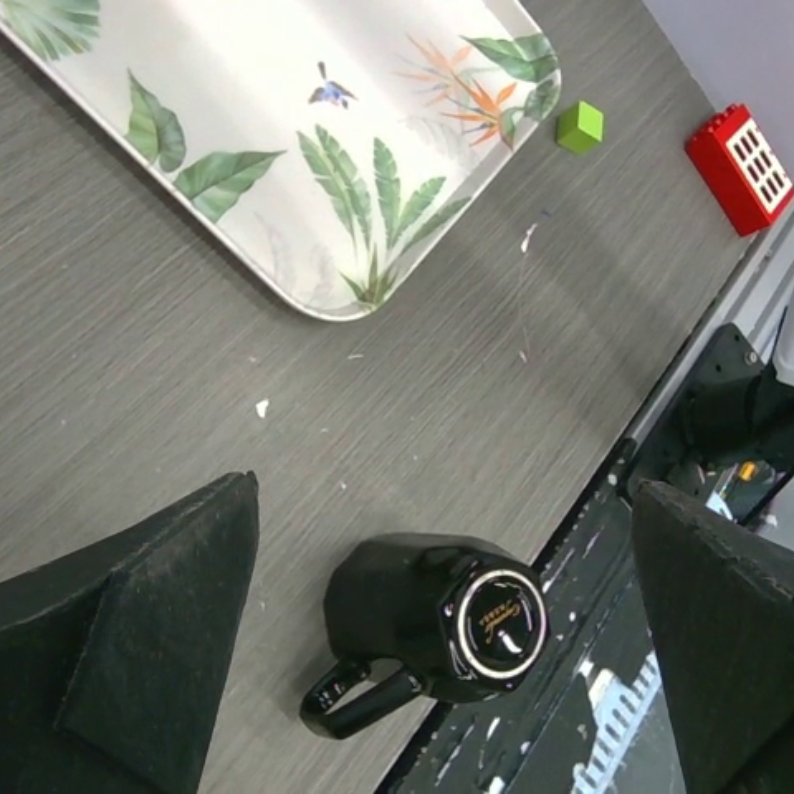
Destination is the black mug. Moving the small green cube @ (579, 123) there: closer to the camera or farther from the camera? Closer.
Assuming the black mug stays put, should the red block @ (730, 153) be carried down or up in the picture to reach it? Down.
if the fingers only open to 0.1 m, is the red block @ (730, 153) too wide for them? No.
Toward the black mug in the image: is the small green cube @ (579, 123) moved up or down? Down.
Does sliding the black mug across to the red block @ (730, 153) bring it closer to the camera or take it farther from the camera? Farther.
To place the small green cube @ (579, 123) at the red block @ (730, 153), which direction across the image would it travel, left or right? Right.
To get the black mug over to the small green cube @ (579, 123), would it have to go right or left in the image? Right.
